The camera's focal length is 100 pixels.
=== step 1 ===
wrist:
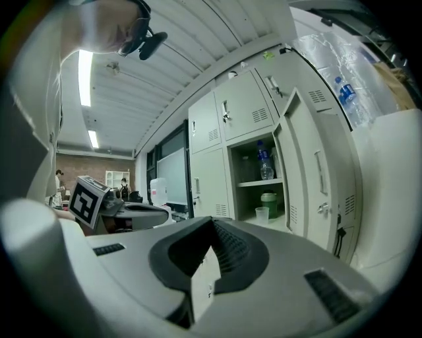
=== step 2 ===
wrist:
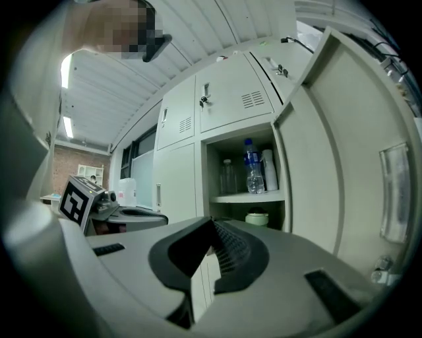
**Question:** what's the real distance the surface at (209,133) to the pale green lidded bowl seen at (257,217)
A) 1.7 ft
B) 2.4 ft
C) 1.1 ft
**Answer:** C

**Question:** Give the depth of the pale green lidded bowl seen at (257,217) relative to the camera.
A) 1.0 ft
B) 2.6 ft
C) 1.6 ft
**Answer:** A

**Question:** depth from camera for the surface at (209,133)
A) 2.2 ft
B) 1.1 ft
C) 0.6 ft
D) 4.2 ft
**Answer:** B

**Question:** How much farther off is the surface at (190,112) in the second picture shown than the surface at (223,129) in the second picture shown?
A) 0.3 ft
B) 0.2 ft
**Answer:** A

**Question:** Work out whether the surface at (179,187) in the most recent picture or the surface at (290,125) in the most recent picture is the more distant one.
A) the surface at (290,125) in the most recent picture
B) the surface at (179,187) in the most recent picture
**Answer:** B

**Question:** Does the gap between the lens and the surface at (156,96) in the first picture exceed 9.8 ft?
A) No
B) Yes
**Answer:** A

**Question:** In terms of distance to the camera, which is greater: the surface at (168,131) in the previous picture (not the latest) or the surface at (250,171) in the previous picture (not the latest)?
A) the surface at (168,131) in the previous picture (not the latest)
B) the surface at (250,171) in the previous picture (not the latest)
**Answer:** A

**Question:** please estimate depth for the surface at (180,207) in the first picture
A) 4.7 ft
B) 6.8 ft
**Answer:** B

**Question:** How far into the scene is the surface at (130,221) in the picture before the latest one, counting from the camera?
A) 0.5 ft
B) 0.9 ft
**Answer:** A

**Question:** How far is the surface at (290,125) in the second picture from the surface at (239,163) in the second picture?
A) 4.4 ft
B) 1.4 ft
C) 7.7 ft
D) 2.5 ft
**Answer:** B

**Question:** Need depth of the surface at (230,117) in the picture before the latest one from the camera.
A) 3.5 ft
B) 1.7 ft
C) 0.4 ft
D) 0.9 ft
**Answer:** B

